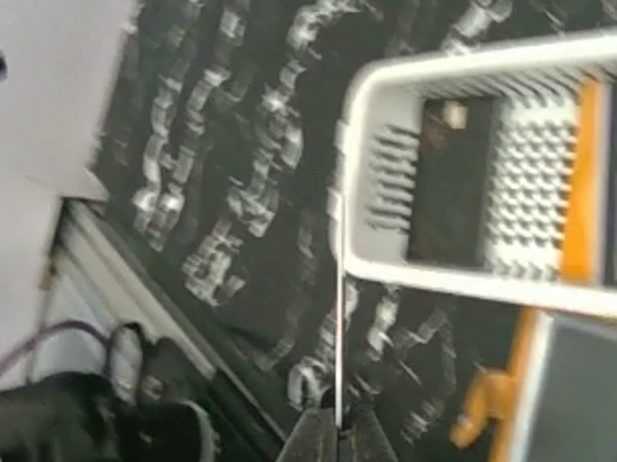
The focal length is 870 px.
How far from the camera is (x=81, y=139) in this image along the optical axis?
811 millimetres

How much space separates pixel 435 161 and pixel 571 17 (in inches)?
3.75

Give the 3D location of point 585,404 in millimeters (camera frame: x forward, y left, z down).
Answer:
(361, -118, 74)

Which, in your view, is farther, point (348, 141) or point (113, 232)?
point (113, 232)

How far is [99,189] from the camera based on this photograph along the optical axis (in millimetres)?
791

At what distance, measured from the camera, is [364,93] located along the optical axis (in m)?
0.46

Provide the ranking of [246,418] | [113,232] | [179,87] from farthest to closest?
[113,232]
[179,87]
[246,418]

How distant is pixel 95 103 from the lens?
0.80m

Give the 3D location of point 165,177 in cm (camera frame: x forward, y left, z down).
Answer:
(69.6, 11.1, -4.1)

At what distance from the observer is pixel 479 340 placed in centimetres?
42.8

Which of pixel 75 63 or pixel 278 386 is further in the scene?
pixel 75 63

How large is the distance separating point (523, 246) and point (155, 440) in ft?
0.91

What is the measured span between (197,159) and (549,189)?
1.071ft

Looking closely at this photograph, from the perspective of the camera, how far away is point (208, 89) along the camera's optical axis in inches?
25.85

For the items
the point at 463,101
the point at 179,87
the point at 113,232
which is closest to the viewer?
the point at 463,101

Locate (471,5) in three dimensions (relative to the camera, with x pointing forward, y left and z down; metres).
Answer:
(0.459, -0.085, -0.116)

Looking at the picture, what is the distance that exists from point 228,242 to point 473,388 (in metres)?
0.26

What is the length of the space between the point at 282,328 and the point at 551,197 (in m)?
0.22

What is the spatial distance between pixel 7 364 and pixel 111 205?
0.22 metres

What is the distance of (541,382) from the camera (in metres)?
0.38

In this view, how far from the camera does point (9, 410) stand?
24.6cm

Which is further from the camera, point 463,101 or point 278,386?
point 278,386

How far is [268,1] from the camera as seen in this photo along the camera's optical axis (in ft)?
1.99
